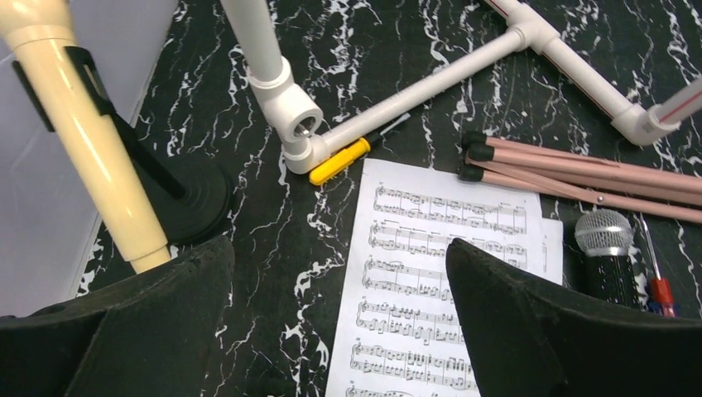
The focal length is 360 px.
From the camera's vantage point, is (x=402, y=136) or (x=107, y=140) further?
(x=402, y=136)

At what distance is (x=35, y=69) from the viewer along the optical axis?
0.22 metres

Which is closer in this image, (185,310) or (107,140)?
(185,310)

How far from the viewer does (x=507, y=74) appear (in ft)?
1.57

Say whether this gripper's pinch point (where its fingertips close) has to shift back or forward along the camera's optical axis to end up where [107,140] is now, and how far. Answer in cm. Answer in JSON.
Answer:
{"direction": "forward", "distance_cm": 9.0}

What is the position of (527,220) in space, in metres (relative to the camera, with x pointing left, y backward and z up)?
(-0.208, -0.405, -0.021)

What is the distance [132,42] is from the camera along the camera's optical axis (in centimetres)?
48.0

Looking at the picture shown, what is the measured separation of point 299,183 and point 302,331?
16.8 centimetres

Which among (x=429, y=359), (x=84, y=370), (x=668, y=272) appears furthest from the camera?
(x=668, y=272)

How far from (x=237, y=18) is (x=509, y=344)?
0.718ft

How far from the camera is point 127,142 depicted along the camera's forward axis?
0.933 feet

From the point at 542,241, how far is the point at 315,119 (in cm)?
28.7

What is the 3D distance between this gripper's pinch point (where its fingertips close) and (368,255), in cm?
25.0

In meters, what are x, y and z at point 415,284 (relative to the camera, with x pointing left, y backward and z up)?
(-0.077, -0.384, -0.089)

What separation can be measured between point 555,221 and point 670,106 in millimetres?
165

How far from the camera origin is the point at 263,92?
0.27 meters

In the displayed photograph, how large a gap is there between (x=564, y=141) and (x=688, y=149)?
0.15 meters

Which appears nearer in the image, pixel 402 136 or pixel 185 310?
pixel 185 310

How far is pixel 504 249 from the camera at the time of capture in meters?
0.40

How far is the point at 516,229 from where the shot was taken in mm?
402

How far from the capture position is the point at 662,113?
1.259 feet

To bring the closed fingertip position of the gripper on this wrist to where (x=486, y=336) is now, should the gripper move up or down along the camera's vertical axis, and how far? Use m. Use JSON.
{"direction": "down", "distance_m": 0.023}

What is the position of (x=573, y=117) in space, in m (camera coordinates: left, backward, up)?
(-0.292, -0.453, 0.108)

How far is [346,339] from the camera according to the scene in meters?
0.36

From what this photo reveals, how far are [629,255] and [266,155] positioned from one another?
1.418 ft

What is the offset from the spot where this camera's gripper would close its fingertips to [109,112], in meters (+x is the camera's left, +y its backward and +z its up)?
(0.160, -0.096, 0.080)

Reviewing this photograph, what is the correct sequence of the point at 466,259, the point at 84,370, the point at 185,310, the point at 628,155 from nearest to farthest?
the point at 84,370 → the point at 185,310 → the point at 466,259 → the point at 628,155
